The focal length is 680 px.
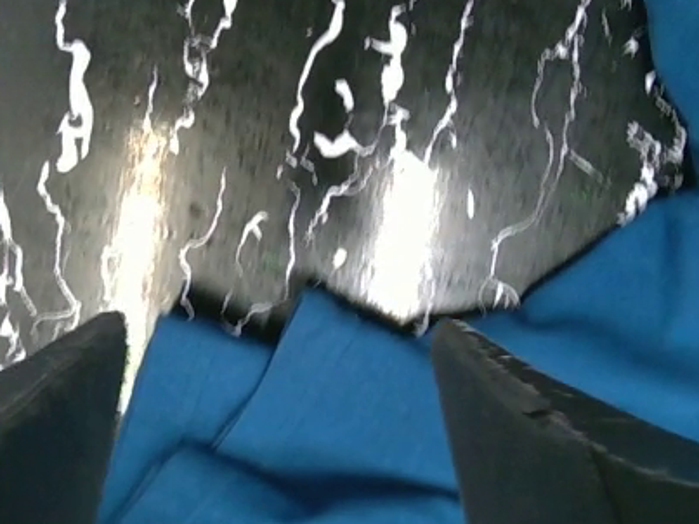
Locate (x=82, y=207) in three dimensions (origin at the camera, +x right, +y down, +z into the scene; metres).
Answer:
(-0.114, -0.023, 0.279)

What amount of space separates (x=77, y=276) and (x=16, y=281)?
2.7 centimetres

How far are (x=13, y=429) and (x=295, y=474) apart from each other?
22.6 centimetres

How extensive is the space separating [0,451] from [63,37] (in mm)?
226

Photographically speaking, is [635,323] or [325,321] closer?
[325,321]

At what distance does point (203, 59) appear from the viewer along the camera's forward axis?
0.27 metres

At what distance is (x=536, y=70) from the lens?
0.909 ft

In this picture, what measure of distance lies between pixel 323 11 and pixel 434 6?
4.4cm

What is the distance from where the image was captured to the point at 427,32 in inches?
10.66

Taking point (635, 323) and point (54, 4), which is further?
point (635, 323)

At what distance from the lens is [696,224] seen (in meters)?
0.28

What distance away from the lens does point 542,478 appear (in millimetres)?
90

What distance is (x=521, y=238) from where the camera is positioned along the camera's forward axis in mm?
294

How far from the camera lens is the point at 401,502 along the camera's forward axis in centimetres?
30.2

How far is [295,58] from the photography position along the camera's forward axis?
27.0 cm

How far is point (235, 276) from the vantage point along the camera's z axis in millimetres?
290

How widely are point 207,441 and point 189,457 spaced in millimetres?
11

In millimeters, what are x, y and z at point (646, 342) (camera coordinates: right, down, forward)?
(125, 34, 298)

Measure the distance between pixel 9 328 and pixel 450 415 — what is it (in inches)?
9.00

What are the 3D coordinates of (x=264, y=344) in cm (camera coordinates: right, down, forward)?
(-3.6, 3.5, 28.5)
